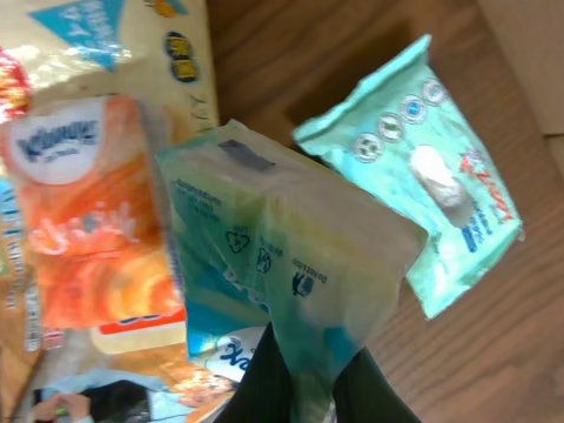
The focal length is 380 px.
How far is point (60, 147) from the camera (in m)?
0.122
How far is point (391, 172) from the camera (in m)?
0.180
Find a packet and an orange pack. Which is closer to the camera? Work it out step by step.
Packet: at (394, 139), depth ~ 18.1 cm
Orange pack: at (73, 148), depth ~ 12.2 cm
Compare the depths: 12.2 < 18.1
Answer: orange pack
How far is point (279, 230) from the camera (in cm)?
7.7
